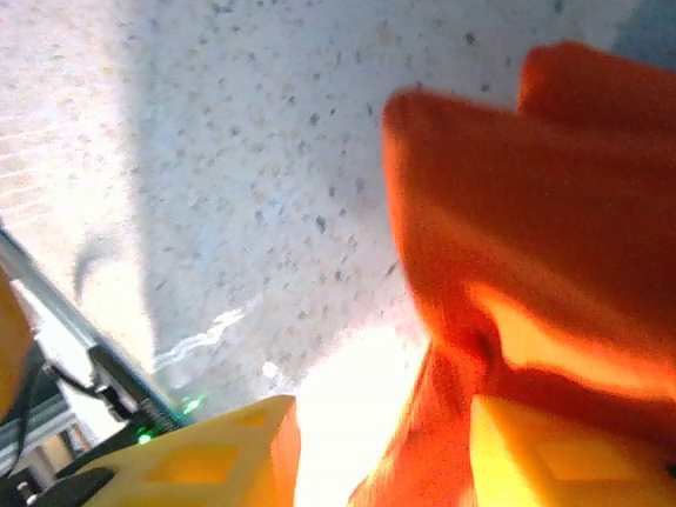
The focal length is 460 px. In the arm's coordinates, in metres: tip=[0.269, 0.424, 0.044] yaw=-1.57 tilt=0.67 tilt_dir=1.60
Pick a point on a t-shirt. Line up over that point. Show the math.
T-shirt: pixel (588, 232)
Going straight down, the gripper lands at: (411, 391)
Offset right in the picture ≈ 0.029 m
Offset up in the picture ≈ 0.048 m
Picture right, in the arm's axes = (cos(yaw), sin(yaw)) = (cos(-1.57), sin(-1.57)) = (0.001, -1.000)
Picture up, in the arm's axes = (-sin(yaw), cos(yaw)) = (1.000, 0.001)
Move = offset right × picture right + offset up × picture up = 0.029 × (0.001, -1.000) + 0.048 × (1.000, 0.001) = (0.048, -0.029) m
Target = tip + move = (0.269, 0.424) + (0.048, -0.029) = (0.317, 0.395) m
Distance to move = √(0.048² + (-0.029)²) = 0.056 m
Already lined up (within 0.02 m)? 0.056 ≥ 0.02, so no
